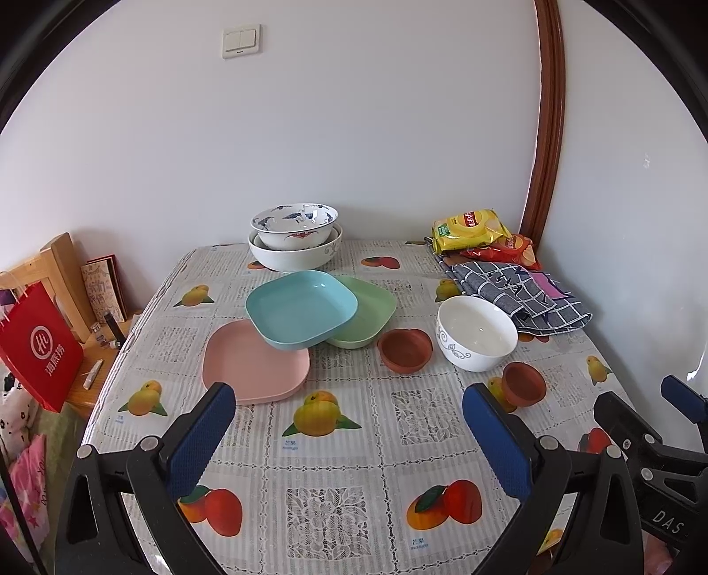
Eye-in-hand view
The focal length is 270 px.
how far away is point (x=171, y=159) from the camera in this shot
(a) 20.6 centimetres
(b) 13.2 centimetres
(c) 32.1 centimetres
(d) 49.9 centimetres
(d) 49.9 centimetres
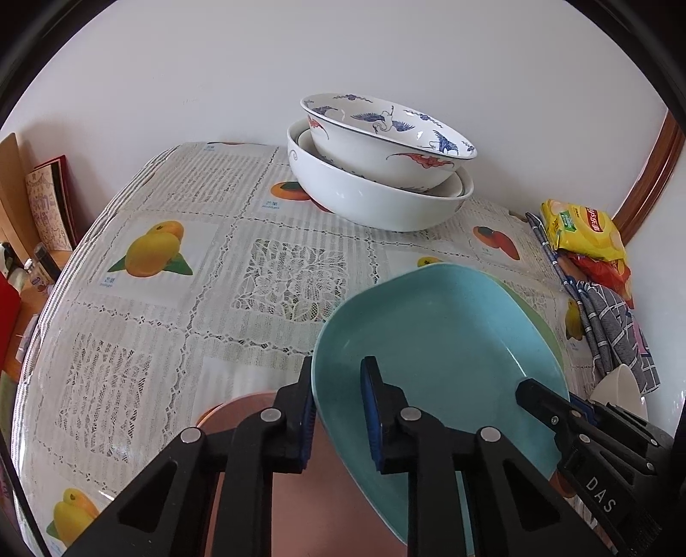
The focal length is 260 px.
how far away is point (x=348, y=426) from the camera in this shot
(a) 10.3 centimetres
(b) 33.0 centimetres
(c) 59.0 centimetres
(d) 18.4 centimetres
(a) 10.3 centimetres
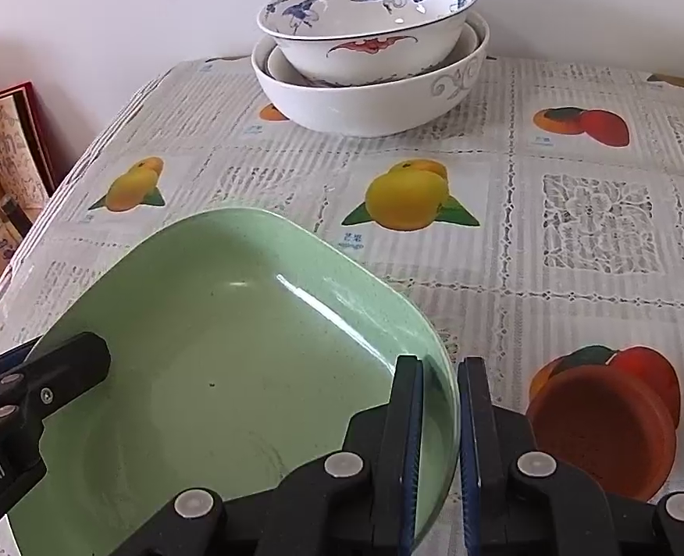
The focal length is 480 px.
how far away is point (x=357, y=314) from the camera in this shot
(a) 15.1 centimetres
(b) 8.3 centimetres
(a) 15.1 centimetres
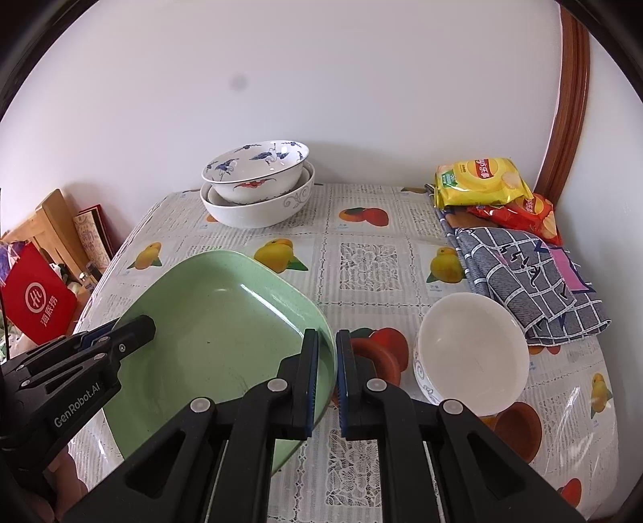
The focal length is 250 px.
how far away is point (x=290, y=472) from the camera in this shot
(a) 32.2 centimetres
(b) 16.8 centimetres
(b) 16.8 centimetres
